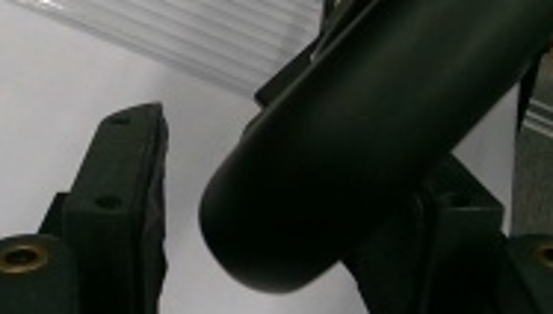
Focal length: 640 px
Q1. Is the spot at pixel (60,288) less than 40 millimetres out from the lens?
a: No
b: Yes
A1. a: No

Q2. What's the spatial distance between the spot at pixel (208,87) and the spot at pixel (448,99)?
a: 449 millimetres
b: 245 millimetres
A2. b: 245 millimetres

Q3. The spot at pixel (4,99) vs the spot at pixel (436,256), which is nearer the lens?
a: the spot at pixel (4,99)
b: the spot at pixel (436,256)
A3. b: the spot at pixel (436,256)

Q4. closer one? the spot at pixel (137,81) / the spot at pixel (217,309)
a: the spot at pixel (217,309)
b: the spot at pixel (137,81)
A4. a: the spot at pixel (217,309)

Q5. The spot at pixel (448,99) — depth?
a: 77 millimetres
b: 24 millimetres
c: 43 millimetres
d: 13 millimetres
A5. a: 77 millimetres

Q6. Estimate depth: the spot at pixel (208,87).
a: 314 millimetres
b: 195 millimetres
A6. a: 314 millimetres

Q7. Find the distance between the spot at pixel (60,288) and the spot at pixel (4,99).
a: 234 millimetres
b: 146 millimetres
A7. a: 234 millimetres

